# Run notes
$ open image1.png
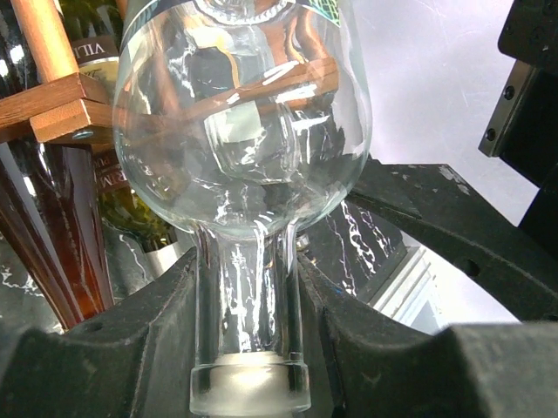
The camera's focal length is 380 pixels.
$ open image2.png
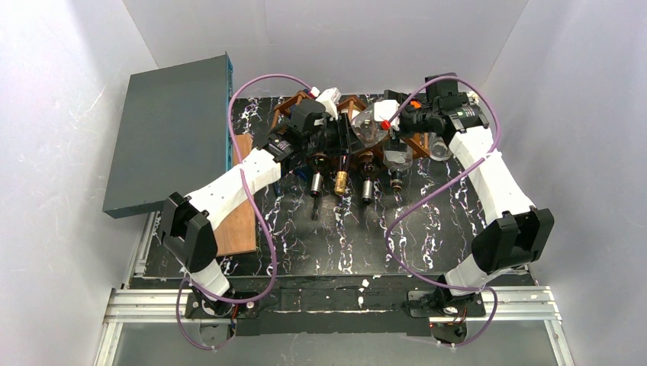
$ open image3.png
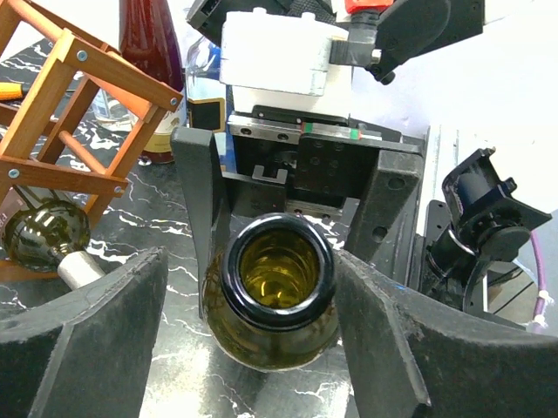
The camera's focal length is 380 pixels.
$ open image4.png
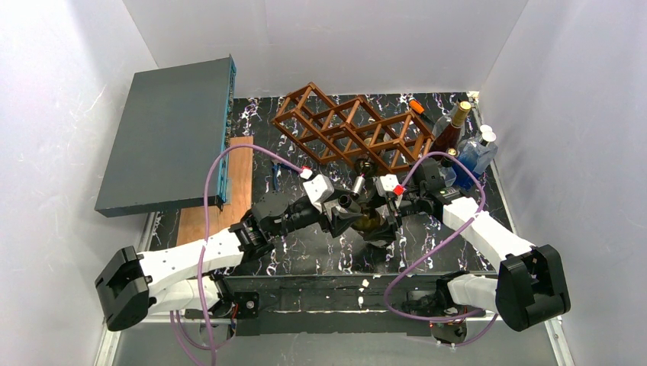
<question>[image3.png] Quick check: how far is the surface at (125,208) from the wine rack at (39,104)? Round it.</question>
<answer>Approximately 21 centimetres</answer>
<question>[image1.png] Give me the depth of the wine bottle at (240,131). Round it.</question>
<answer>Approximately 10 centimetres</answer>
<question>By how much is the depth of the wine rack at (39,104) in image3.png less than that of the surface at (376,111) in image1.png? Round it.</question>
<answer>37 centimetres</answer>
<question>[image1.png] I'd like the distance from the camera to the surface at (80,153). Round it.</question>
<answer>Approximately 19 centimetres</answer>
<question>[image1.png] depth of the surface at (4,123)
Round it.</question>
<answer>Approximately 12 centimetres</answer>
